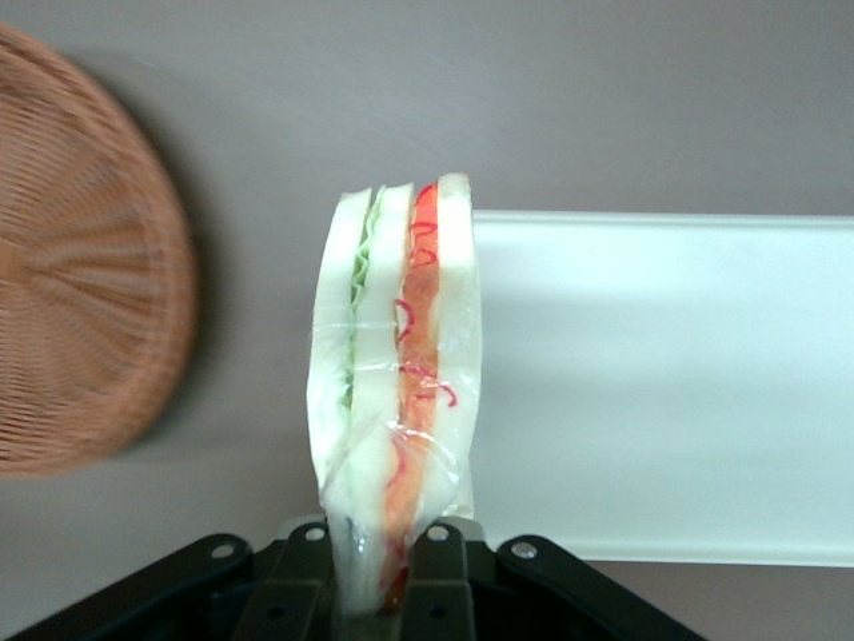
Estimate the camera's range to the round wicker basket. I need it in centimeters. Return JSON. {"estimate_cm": 36.0}
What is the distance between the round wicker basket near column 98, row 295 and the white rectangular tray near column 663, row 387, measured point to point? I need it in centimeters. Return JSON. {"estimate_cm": 40.8}
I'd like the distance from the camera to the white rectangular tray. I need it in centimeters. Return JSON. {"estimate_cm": 37.5}
